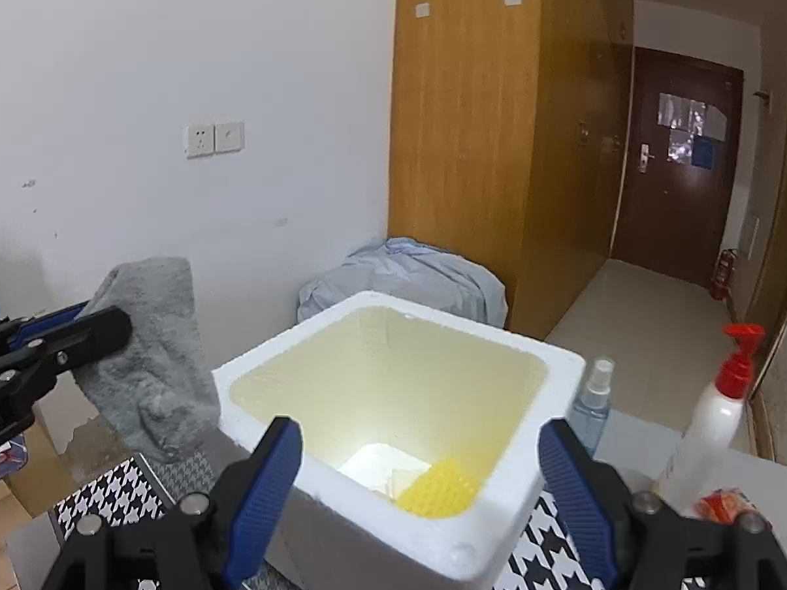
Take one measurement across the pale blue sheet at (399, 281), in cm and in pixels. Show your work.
Actual size: about 66.6 cm
Edges: (312, 279), (502, 284)
Size in the image = sqrt((502 - 312)^2 + (284 - 279)^2) = 190 px
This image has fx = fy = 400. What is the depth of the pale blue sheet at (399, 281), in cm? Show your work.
Distance from the camera = focal length * actual size / size in the image = 400 * 66.6 / 190 = 140.2 cm
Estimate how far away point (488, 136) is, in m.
1.25
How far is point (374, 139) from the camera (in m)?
1.41
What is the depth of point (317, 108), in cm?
114.9
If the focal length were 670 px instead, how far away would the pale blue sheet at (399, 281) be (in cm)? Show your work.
Distance from the camera = focal length * actual size / size in the image = 670 * 66.6 / 190 = 234.9 cm
